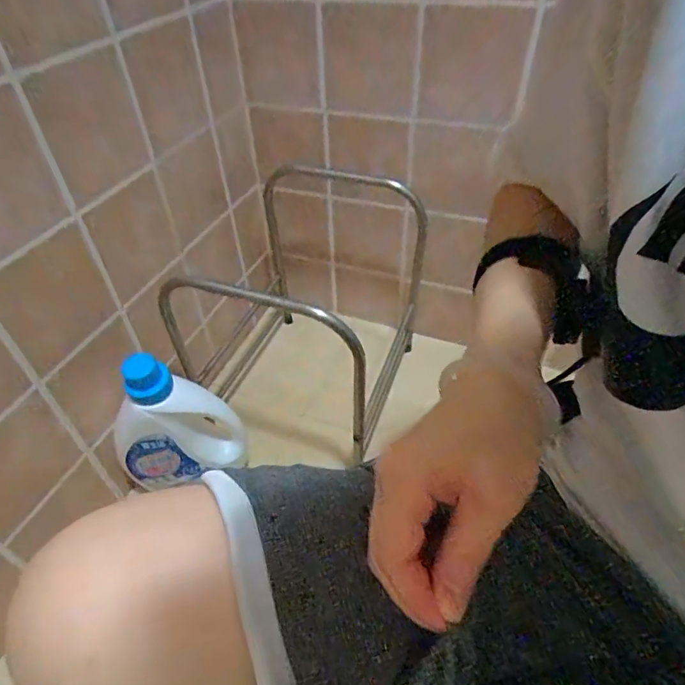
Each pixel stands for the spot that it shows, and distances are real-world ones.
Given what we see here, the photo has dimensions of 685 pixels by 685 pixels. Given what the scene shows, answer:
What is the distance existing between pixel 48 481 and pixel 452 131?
0.767 m

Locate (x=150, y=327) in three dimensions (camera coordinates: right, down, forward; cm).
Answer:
(-29.4, -2.2, 73.7)

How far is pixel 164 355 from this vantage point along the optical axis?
0.772m

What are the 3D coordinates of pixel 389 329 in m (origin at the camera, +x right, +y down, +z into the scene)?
(0.102, -0.029, 1.068)

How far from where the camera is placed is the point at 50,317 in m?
0.572

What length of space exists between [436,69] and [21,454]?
75.4cm

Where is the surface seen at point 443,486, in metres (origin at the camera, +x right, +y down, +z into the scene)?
(0.047, 0.067, 0.226)

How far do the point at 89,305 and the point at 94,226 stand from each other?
121 mm

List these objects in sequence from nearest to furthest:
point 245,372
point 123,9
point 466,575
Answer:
point 466,575
point 123,9
point 245,372

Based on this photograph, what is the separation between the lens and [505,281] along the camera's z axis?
30.5cm

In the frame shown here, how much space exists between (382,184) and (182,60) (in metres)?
0.340

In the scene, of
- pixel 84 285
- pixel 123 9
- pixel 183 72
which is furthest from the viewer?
pixel 183 72

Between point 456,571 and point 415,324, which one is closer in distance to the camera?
point 456,571

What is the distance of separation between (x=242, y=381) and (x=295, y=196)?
1.202 feet

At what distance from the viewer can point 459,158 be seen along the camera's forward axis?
80.7 cm

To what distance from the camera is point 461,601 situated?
214mm

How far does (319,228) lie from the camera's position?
3.291 ft

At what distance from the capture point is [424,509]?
0.728 feet

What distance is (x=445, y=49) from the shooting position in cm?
69.6

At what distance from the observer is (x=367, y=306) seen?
1.053 meters

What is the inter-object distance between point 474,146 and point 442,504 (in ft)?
2.337

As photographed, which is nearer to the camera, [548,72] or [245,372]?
[548,72]
